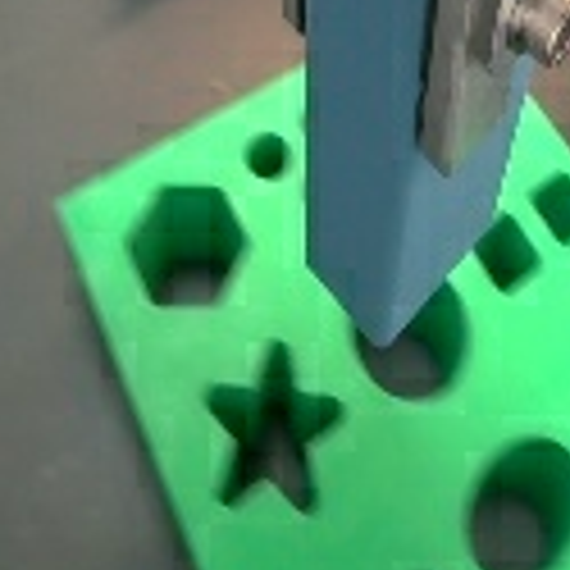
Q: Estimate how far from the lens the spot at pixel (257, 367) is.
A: about 301 millimetres
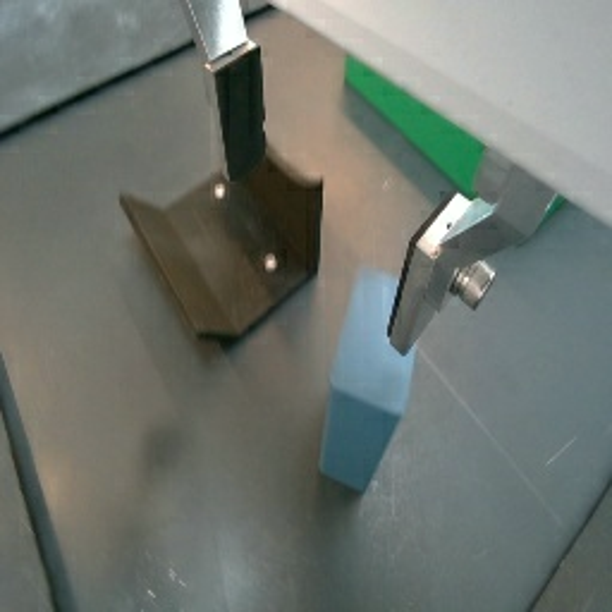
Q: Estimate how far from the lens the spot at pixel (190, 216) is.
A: about 318 millimetres
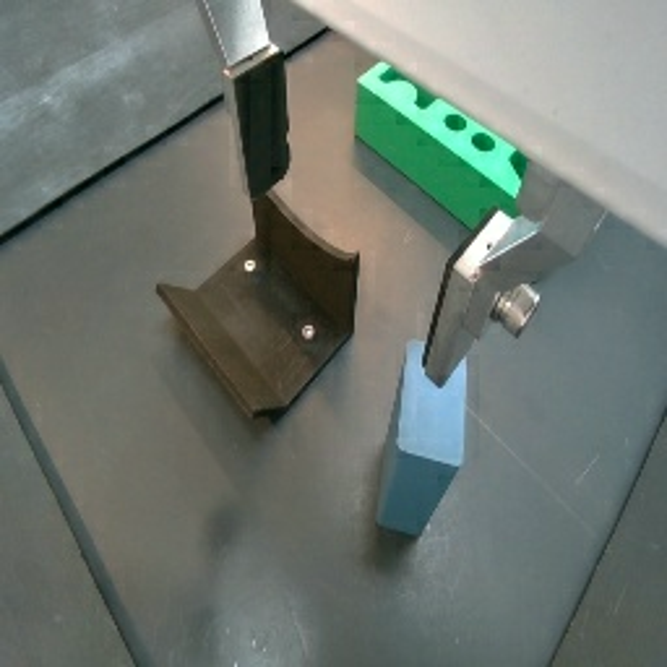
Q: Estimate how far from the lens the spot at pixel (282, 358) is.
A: about 327 millimetres
